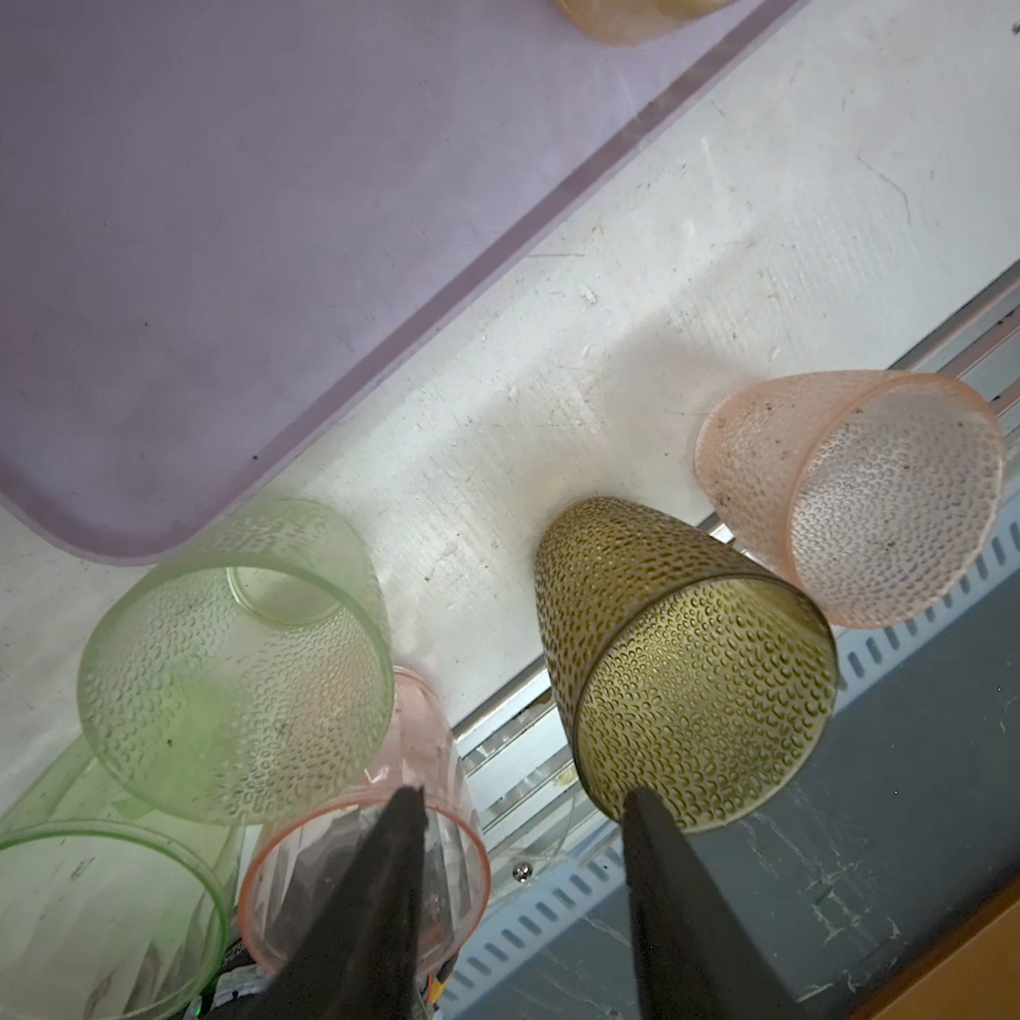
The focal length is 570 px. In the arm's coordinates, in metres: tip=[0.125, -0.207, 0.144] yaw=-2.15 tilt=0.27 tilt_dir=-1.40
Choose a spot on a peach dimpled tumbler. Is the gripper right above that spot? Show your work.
Peach dimpled tumbler: pixel (859, 505)
Where the gripper would land: (446, 538)
Gap right in the image ≈ 0.152 m
Gap up in the image ≈ 0.014 m
Image right, in the arm's axes = (cos(yaw), sin(yaw)) = (cos(-2.15), sin(-2.15)) = (-0.547, -0.837)
Image up, in the arm's axes = (-sin(yaw), cos(yaw)) = (0.837, -0.547)
Move = gap right * image right + gap up * image up = 0.152 * (-0.547, -0.837) + 0.014 * (0.837, -0.547) = (-0.071, -0.135) m
Target = tip + move = (0.125, -0.207) + (-0.071, -0.135) = (0.054, -0.342) m
Distance to move = sqrt((-0.071)^2 + (-0.135)^2) = 0.153 m
Lined up (within 0.02 m)? 0.153 >= 0.02, so no
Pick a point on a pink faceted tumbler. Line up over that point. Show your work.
Pink faceted tumbler: pixel (450, 760)
Where the gripper would land: (446, 538)
Gap right in the image ≈ -0.004 m
Gap up in the image ≈ -0.058 m
Image right, in the arm's axes = (cos(yaw), sin(yaw)) = (cos(-2.15), sin(-2.15)) = (-0.547, -0.837)
Image up, in the arm's axes = (-sin(yaw), cos(yaw)) = (0.837, -0.547)
Move = gap right * image right + gap up * image up = -0.004 * (-0.547, -0.837) + (-0.058) * (0.837, -0.547) = (-0.046, 0.035) m
Target = tip + move = (0.125, -0.207) + (-0.046, 0.035) = (0.079, -0.172) m
Distance to move = sqrt((-0.046)^2 + 0.035^2) = 0.058 m
Lined up already (within 0.02 m)? 0.058 >= 0.02, so no
